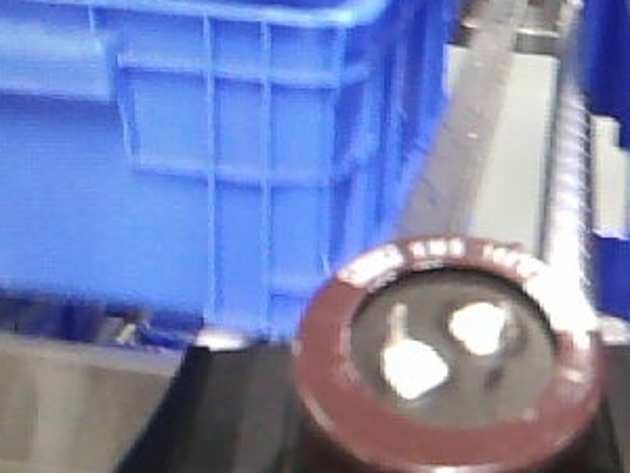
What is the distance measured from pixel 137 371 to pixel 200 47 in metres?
0.144

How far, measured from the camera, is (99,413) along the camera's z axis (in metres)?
0.482

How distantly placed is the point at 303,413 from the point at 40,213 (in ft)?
1.492

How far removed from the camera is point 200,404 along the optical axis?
0.101 m

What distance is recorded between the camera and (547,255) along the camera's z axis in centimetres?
63.6

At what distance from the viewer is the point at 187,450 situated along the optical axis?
0.094 m

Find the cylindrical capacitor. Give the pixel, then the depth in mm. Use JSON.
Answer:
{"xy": [448, 364], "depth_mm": 95}

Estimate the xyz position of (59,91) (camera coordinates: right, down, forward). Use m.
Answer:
(-0.112, -0.065, 0.476)

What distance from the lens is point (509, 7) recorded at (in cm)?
115.5

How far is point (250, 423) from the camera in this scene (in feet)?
0.321

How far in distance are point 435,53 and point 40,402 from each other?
1.341 feet

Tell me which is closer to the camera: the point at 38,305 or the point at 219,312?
the point at 219,312

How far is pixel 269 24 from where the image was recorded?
45.2 centimetres

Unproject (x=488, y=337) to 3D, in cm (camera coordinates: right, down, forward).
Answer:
(1.6, 0.9, 9.7)

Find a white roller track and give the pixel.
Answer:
(496, 110)

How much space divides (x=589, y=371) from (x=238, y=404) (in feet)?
0.107

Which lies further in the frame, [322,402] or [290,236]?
[290,236]

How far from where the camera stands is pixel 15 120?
50.6 centimetres

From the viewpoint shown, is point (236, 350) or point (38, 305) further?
point (38, 305)
